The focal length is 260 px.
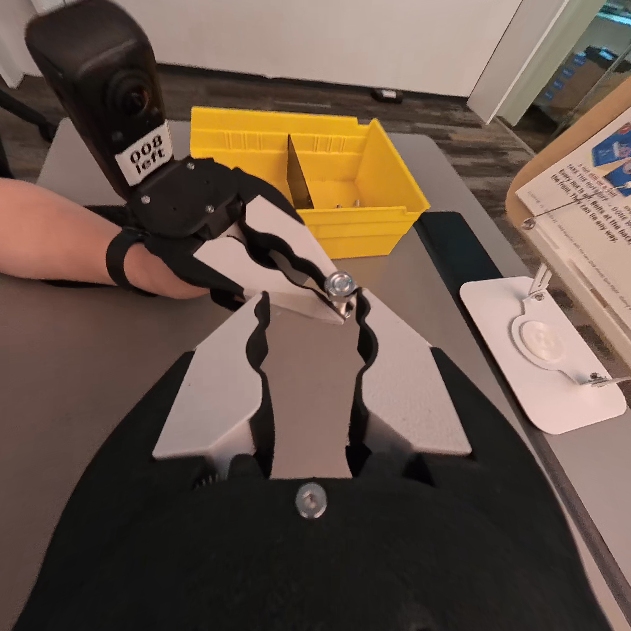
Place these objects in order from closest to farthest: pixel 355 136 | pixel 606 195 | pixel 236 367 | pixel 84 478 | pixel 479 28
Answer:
1. pixel 84 478
2. pixel 236 367
3. pixel 606 195
4. pixel 355 136
5. pixel 479 28

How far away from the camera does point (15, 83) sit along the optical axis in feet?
5.430

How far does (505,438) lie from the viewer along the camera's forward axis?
6.5 cm

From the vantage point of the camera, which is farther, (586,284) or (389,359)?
(586,284)

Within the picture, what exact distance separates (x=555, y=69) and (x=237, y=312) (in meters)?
3.754

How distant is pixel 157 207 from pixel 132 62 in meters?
0.073

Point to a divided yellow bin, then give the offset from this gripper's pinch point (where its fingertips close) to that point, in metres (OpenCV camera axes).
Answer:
(358, 225), offset (0.057, -0.103, 0.186)

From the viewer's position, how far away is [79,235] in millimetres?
257

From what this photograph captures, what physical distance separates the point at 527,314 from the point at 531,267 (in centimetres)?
157.3

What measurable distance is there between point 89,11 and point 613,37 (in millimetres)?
4257

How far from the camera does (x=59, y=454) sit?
9.36 inches

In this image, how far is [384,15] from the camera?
207.2 cm

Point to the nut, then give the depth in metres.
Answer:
(339, 283), 0.149 metres

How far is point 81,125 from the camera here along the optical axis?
128 mm

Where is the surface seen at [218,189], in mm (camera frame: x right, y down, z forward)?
(-67, -86, 181)

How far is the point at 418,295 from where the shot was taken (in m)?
0.397

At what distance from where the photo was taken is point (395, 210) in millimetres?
331

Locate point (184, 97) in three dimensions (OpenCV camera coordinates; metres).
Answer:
(-0.944, -1.576, 1.913)

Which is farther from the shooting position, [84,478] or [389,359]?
[389,359]
